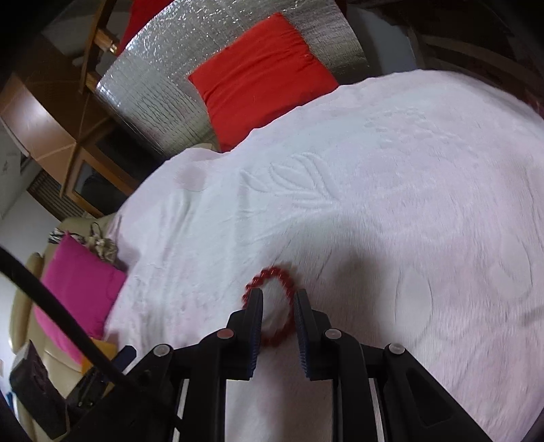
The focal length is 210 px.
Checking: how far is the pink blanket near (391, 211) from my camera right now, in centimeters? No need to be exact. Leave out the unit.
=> 16
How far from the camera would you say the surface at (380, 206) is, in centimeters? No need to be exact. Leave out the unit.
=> 17
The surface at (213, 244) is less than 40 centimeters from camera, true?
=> yes
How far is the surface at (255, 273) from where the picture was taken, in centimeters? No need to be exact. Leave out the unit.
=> 20
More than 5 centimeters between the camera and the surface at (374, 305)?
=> yes
